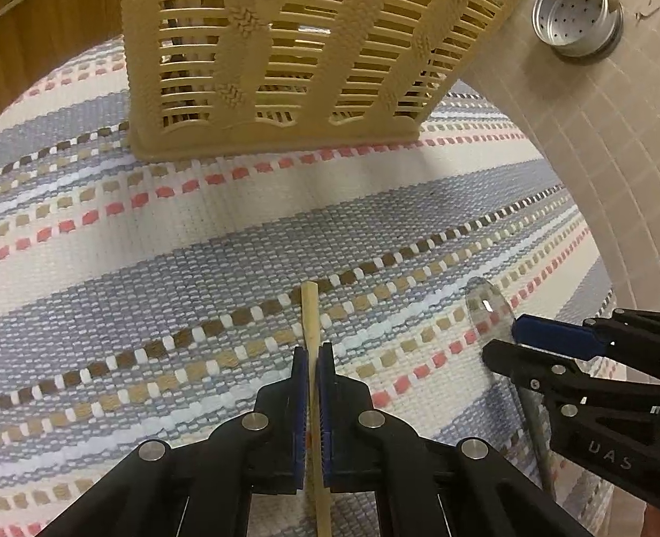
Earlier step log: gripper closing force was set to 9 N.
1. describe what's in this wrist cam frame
A black gripper is at a thin wooden stick over a striped woven cloth, with a beige slotted basket at the top and a second black gripper on the right.
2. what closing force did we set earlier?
9 N
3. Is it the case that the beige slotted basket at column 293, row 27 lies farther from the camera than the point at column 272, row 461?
Yes
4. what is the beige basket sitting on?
It's sitting on the striped woven cloth.
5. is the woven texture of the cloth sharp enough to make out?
Yes, the weave is clearly visible.
